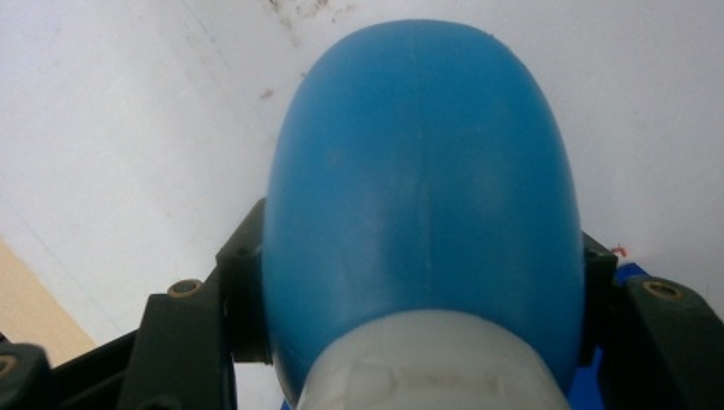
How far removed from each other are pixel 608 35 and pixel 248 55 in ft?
0.61

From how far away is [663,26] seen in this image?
7.12 inches

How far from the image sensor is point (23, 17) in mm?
198

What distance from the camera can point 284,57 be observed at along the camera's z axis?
0.646ft

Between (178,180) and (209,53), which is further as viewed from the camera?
(178,180)

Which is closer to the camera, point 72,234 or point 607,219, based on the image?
point 607,219

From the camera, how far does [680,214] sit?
212 mm

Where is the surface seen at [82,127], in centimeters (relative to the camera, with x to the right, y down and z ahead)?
(-16.5, -4.6, 21.7)

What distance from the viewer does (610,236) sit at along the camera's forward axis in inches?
8.62

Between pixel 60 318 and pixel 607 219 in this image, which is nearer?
pixel 607 219

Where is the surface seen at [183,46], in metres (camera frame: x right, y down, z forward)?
(-0.096, -0.085, 0.198)

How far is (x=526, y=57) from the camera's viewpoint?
190mm

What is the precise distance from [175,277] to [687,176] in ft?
1.04

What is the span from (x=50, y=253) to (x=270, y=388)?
7.06 inches

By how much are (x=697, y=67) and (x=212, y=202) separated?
10.77 inches

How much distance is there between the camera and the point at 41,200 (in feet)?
0.77

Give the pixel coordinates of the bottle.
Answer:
[422,197]

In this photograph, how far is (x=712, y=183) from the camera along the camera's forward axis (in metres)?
0.20
